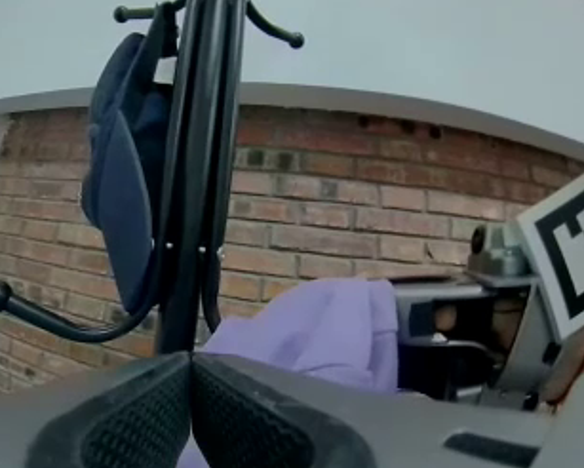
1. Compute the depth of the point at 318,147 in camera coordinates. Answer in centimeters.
65.9
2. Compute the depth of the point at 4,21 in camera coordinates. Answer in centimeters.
42.3
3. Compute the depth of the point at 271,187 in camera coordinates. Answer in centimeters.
63.7
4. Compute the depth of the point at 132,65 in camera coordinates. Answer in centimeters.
18.3
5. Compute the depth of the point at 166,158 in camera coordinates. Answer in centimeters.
19.2
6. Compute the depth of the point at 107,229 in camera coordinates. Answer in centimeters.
17.0
